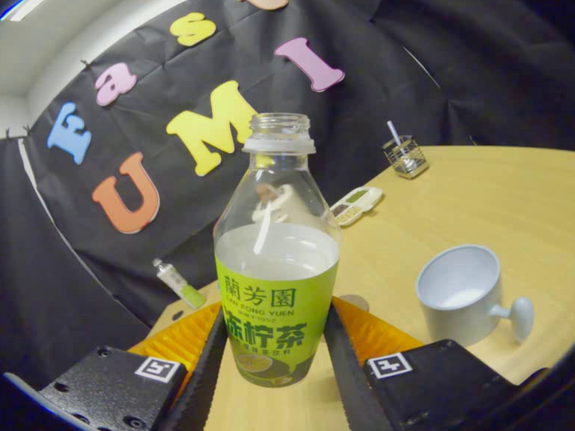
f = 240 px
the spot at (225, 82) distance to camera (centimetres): 74
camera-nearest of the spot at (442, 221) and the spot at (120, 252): spot at (442, 221)
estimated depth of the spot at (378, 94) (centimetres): 76
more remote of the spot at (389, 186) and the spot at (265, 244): spot at (389, 186)
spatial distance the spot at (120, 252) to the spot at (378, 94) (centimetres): 125
